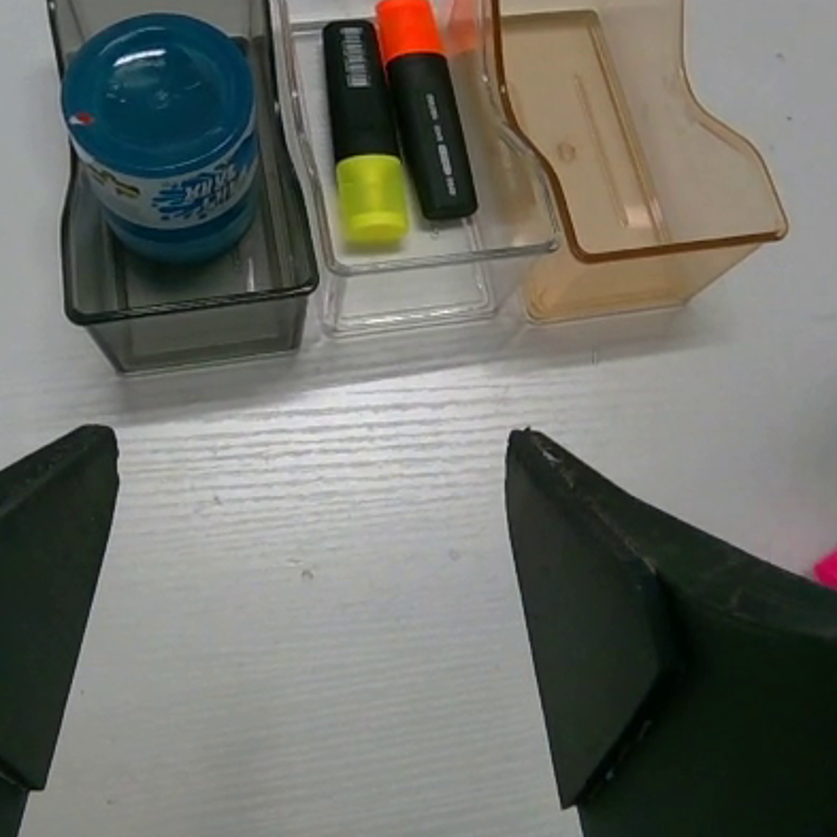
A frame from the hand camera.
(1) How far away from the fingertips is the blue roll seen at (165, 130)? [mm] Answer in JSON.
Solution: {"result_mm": 162}
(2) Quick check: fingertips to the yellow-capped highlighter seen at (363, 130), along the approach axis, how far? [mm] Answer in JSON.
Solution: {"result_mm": 206}
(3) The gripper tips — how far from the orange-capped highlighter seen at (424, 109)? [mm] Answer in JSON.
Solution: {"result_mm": 236}
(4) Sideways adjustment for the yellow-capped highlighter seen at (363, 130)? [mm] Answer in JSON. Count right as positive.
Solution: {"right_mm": 14}
